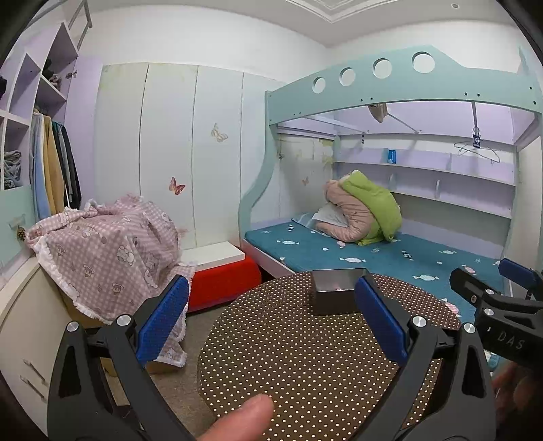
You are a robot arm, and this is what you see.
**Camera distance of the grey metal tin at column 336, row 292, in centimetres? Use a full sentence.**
In camera coordinates, the grey metal tin at column 336, row 292 has a depth of 39.5 centimetres.

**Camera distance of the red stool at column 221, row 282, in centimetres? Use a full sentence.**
In camera coordinates, the red stool at column 221, row 282 has a depth of 134.2 centimetres.

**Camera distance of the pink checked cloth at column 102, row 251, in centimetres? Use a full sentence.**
In camera coordinates, the pink checked cloth at column 102, row 251 has a depth of 56.5 centimetres.

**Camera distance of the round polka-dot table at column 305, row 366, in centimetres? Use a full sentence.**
In camera coordinates, the round polka-dot table at column 305, row 366 has a depth of 28.2 centimetres.

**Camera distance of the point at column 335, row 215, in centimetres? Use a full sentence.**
In camera coordinates, the point at column 335, row 215 has a depth of 165.8 centimetres.

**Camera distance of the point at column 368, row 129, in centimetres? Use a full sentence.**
In camera coordinates, the point at column 368, row 129 has a depth of 178.8 centimetres.

